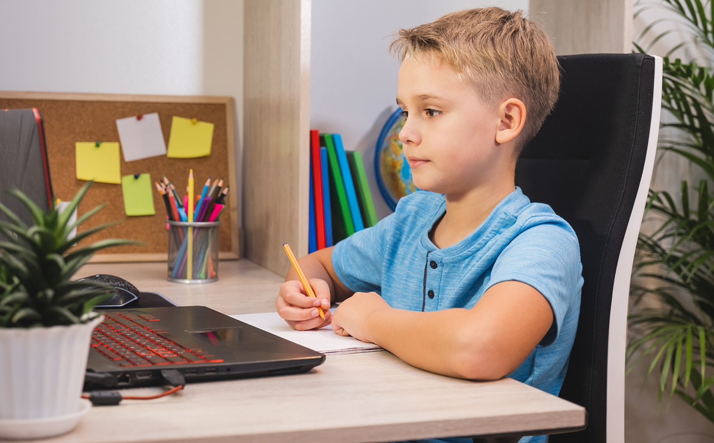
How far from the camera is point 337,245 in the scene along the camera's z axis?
3.63ft

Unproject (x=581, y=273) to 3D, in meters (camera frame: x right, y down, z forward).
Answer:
(0.30, 0.07, 0.85)

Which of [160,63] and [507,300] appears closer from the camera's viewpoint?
[507,300]

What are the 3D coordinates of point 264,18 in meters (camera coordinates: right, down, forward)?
(-0.20, -0.44, 1.38)

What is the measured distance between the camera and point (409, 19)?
5.19ft

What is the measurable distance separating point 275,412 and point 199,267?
0.79m

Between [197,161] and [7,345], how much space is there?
1.16 metres

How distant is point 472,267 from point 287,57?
66 centimetres

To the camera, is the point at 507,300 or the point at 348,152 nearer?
the point at 507,300

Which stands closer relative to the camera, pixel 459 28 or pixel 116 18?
pixel 459 28

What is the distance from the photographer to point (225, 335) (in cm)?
69

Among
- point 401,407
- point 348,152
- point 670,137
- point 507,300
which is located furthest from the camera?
point 670,137

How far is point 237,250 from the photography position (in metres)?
1.56

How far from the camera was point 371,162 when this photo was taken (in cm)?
157

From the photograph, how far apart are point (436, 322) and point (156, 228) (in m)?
1.02

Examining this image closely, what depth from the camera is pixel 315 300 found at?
802mm

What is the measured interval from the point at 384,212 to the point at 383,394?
1074mm

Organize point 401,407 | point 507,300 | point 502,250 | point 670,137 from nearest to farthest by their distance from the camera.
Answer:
1. point 401,407
2. point 507,300
3. point 502,250
4. point 670,137

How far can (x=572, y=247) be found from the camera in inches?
30.2

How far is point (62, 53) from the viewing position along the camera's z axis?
143 cm

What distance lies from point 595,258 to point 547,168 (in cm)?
18

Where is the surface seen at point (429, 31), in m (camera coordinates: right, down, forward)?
(0.10, -0.26, 0.87)

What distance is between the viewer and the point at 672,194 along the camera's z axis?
1.73 m
